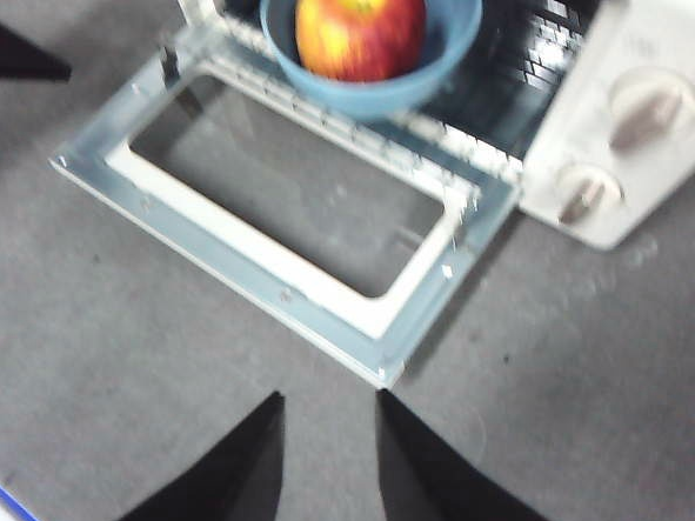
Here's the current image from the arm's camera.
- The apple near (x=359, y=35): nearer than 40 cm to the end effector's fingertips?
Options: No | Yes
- Yes
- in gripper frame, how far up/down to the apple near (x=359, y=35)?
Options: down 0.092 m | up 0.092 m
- up 0.092 m
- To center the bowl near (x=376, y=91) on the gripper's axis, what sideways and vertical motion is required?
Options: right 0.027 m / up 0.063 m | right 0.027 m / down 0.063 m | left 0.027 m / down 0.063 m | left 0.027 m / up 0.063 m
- right 0.027 m / up 0.063 m
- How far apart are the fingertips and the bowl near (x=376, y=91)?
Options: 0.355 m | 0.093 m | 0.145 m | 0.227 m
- 0.227 m
